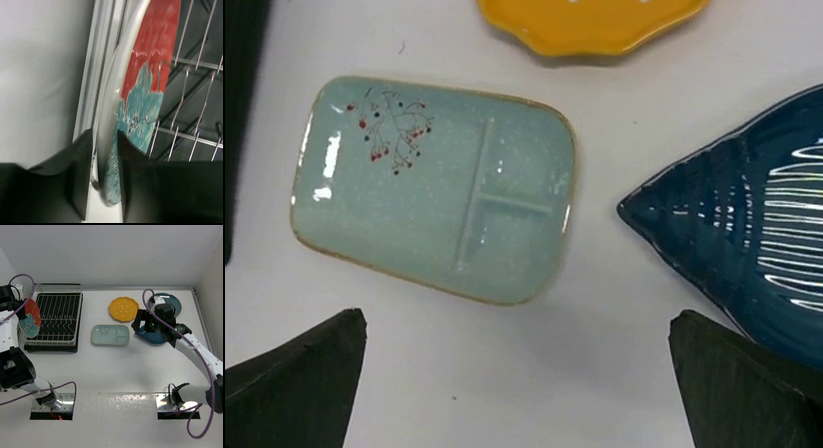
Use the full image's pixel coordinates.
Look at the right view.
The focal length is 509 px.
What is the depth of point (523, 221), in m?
0.339
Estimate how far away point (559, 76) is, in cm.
34.7
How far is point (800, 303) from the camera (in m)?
0.277
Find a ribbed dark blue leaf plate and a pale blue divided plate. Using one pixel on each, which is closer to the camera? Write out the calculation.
Ribbed dark blue leaf plate: at (814, 228), depth ≈ 27.8 cm
Pale blue divided plate: at (434, 190), depth ≈ 36.5 cm
Compare the depths: 27.8 < 36.5
Answer: ribbed dark blue leaf plate
